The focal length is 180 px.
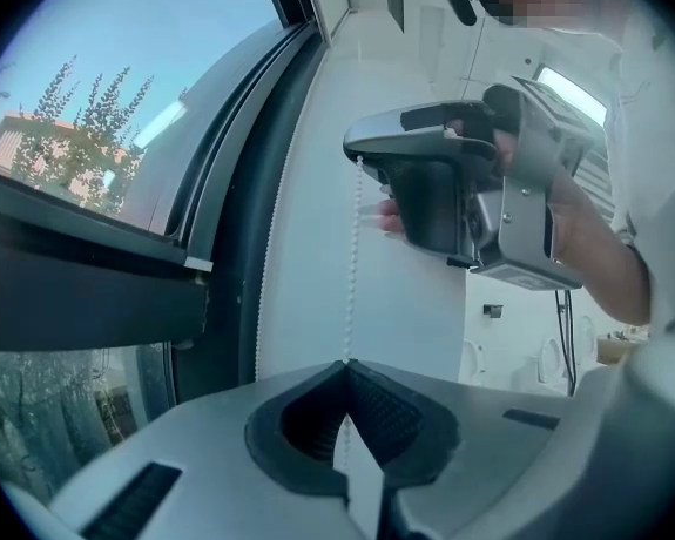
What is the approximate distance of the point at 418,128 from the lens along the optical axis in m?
0.092

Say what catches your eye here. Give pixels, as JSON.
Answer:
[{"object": "bead chain", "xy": [352, 272]}]

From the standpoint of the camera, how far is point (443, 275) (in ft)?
0.542

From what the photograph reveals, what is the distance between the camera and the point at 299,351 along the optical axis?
0.178 m

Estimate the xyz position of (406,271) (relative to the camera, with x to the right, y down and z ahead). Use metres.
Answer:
(0.072, 0.002, 0.177)

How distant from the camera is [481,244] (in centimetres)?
9.2

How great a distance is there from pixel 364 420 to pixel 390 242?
0.158 m

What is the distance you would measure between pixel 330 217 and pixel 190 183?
0.165 metres

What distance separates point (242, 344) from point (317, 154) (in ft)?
0.847

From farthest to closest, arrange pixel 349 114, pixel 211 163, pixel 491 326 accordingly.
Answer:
pixel 491 326, pixel 349 114, pixel 211 163

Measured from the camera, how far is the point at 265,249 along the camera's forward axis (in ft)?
0.654

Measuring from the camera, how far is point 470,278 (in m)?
1.478

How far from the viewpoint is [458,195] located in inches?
4.45

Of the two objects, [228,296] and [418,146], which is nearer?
[418,146]

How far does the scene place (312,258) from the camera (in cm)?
19.7

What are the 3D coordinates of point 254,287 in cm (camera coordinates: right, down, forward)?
(-9.1, 1.8, 18.3)

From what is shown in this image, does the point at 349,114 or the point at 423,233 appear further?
the point at 349,114

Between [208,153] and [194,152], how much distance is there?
20mm
